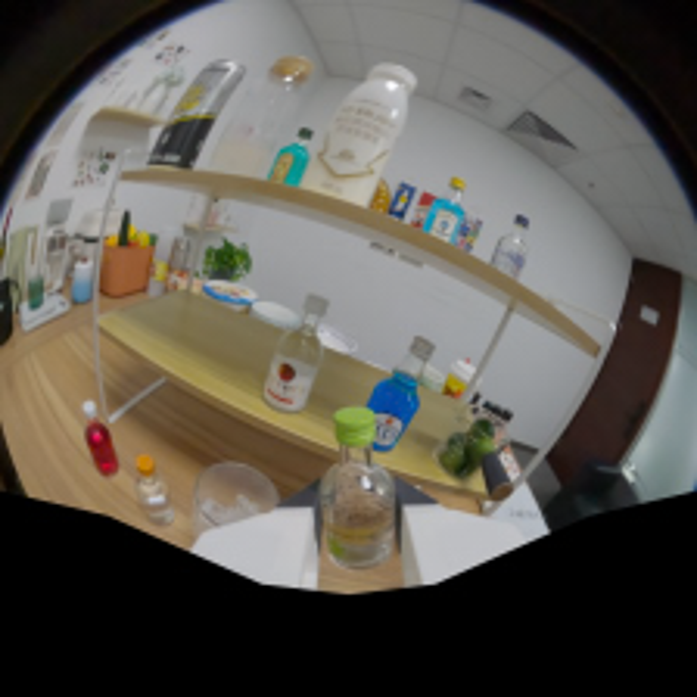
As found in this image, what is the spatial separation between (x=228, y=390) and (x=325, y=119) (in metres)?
2.253

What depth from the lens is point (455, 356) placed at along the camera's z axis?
2040 mm

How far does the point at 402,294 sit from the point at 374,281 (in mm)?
223

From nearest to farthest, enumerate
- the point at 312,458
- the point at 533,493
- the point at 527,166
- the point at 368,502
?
the point at 368,502
the point at 312,458
the point at 527,166
the point at 533,493

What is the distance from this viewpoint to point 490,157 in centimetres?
147.7

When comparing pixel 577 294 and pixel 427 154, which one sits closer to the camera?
pixel 427 154

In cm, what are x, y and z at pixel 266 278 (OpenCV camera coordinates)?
(-64.2, -56.0, 199.9)

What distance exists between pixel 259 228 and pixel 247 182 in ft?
6.608

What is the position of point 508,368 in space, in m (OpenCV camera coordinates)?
(1.359, 0.156, 2.026)

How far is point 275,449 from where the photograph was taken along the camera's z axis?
0.379 metres

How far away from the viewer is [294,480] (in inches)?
13.35

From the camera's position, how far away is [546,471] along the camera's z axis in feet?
6.588

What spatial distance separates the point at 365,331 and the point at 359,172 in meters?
1.908

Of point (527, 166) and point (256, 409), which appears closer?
point (256, 409)

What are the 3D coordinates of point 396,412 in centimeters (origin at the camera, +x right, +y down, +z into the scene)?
(3.7, 4.8, 20.4)

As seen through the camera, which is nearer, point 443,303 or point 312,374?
point 312,374

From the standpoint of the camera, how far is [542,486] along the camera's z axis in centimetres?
174.9

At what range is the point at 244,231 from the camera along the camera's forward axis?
70.35 inches

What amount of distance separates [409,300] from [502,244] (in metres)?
1.729

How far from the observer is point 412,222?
1.745 meters

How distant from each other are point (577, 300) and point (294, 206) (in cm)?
261.8

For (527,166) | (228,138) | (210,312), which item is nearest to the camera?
(228,138)

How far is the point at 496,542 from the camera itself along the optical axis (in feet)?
0.181
